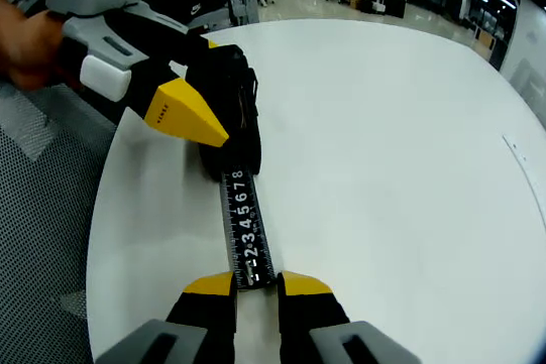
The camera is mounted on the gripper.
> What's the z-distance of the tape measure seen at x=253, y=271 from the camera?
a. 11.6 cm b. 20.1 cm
a
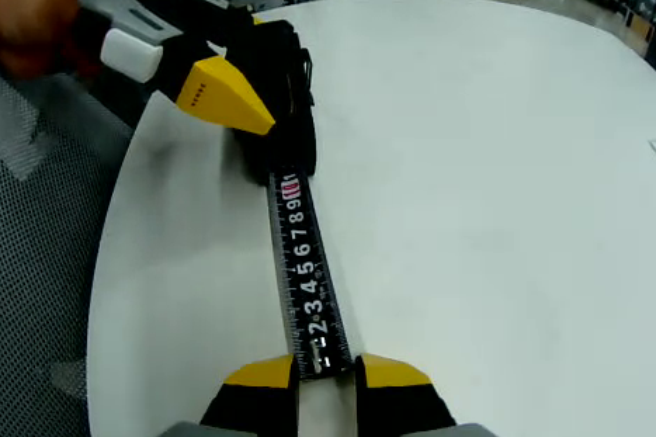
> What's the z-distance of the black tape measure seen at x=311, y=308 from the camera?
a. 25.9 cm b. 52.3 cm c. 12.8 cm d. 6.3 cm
c
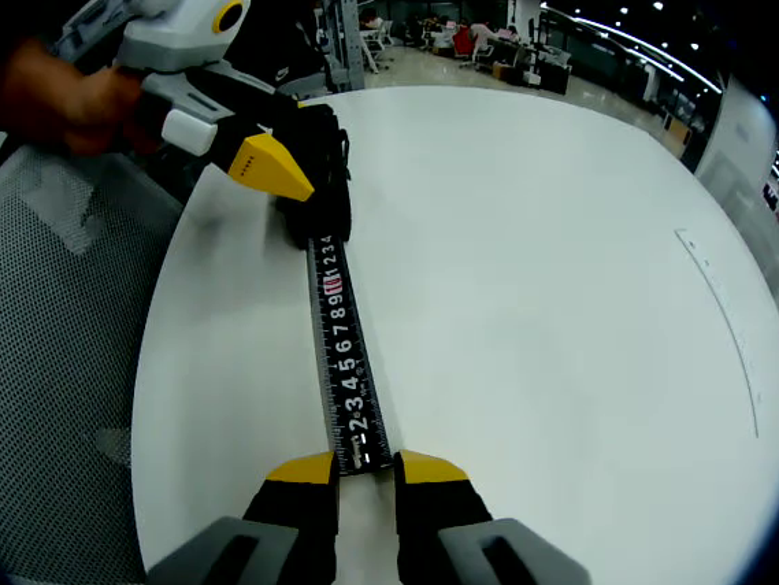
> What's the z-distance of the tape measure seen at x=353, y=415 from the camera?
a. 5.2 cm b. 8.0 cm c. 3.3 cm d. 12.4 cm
d
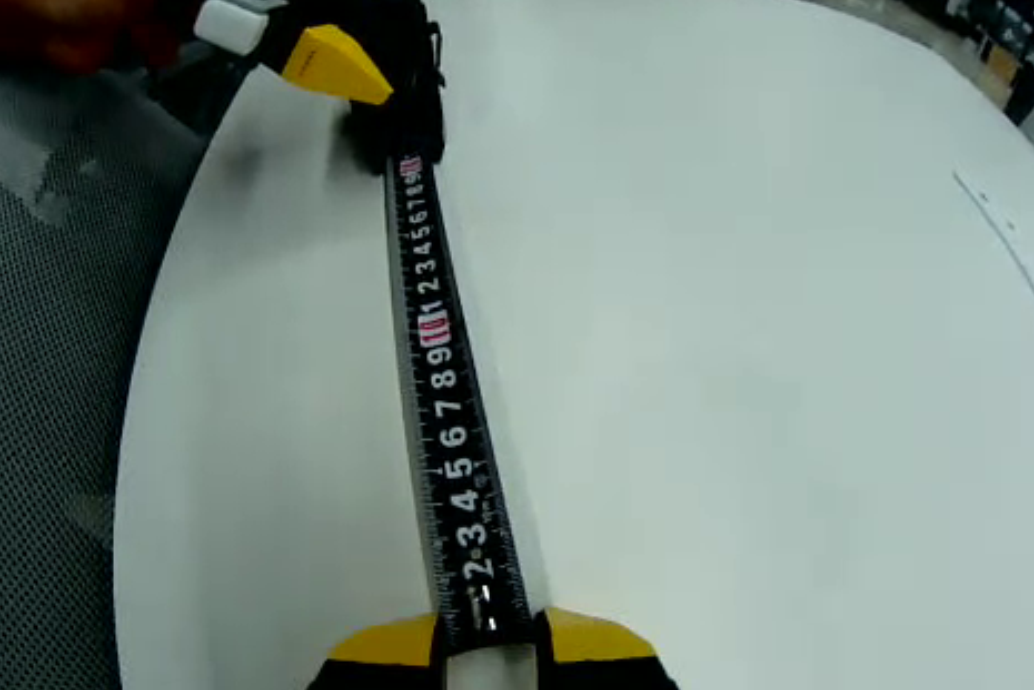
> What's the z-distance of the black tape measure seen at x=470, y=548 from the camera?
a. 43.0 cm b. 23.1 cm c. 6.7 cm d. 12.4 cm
d
